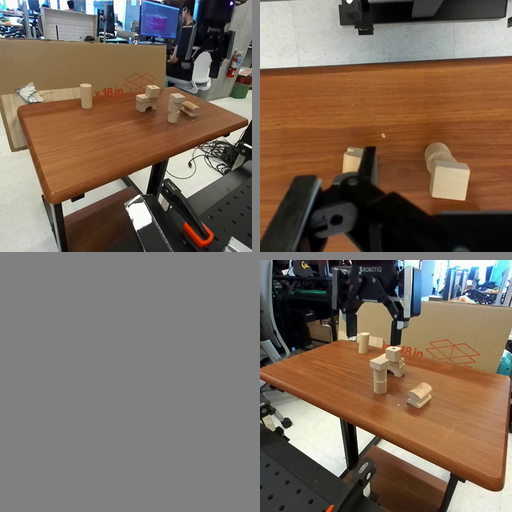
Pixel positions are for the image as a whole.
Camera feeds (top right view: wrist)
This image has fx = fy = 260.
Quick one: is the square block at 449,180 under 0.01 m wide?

No

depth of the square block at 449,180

Looks like 9.3 in.

